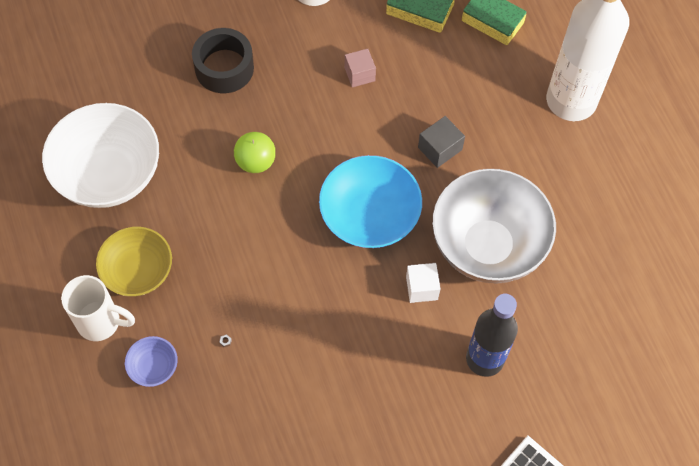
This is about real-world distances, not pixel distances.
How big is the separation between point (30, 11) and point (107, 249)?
507 mm

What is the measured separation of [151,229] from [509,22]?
0.716 metres

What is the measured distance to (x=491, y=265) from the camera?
182.3cm

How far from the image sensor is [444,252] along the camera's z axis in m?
1.754

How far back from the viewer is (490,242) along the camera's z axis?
6.038 feet

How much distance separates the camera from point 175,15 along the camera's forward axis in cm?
202.4

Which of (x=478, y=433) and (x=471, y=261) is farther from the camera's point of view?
(x=471, y=261)

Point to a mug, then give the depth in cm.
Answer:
(89, 301), 177.9 cm

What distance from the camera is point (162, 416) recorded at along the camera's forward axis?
1718 millimetres

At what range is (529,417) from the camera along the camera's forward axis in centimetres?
172.4

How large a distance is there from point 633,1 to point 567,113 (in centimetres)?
28.6

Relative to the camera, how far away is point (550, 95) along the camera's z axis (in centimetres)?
193.3

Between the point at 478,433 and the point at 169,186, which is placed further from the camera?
the point at 169,186

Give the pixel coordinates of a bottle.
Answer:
(493, 337)

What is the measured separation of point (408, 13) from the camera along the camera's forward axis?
2.000 metres

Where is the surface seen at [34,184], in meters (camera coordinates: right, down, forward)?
(-0.520, -0.080, 1.880)

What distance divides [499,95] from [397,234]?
32.8cm

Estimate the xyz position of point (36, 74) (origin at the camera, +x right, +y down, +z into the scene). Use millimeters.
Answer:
(-542, -274, 1969)
